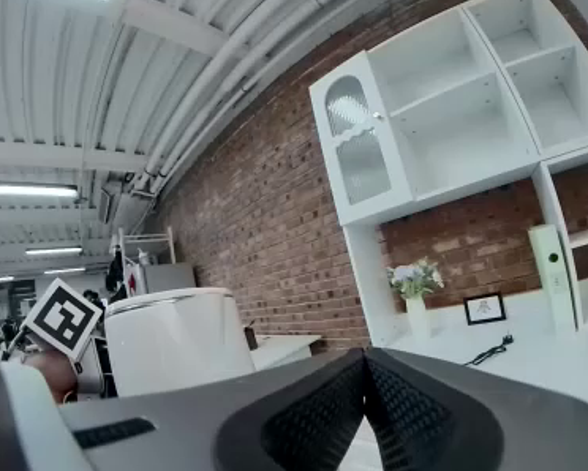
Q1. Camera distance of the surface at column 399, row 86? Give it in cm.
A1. 92

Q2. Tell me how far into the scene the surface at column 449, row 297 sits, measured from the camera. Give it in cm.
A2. 88

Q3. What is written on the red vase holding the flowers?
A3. The vase is white, not red, and shows no visible writing.

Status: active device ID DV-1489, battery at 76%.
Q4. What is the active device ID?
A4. The active device ID is DV-1489.

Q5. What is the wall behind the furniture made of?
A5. Exposed brick.

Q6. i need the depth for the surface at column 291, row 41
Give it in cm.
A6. 143

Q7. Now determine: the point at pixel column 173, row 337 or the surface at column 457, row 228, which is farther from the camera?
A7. surface at column 457, row 228

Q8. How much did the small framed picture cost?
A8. The photo can't show its price.

